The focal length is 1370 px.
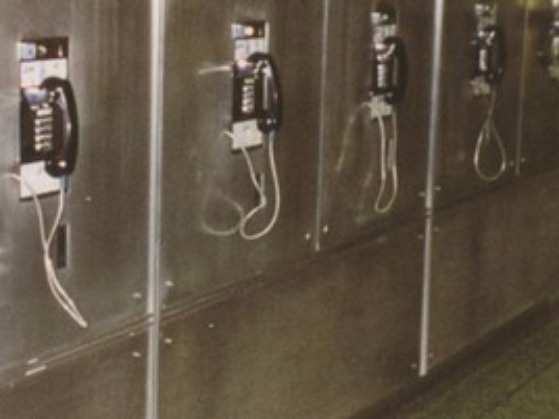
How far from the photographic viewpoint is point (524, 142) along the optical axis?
18.6 ft

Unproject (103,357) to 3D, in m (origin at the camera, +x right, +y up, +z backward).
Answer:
(-0.41, -0.35, -3.19)

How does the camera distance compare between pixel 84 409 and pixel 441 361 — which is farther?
pixel 441 361

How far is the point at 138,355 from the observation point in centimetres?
332

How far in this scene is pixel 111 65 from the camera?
308 cm

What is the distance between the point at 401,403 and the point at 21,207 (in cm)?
246

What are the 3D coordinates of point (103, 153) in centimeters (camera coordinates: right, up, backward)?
(-40, 13, -309)

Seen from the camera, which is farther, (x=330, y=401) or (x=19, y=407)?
(x=330, y=401)

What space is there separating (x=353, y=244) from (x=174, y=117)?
116 centimetres

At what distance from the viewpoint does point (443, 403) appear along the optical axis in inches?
198

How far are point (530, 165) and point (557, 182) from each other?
16.7 inches

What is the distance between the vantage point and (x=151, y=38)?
3.22 m

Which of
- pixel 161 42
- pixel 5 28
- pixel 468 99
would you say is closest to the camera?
pixel 5 28

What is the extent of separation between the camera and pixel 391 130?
4.48 meters

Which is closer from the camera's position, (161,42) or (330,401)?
(161,42)

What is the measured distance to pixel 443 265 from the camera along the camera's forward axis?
5067mm

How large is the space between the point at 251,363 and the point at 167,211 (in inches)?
26.3

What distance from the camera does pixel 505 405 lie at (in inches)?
198

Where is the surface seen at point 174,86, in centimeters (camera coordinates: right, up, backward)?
(-26, 30, -334)

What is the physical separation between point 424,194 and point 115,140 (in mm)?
1898

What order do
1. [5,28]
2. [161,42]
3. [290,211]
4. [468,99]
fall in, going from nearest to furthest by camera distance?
[5,28] → [161,42] → [290,211] → [468,99]

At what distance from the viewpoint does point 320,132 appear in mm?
4064

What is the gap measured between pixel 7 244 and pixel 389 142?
193cm
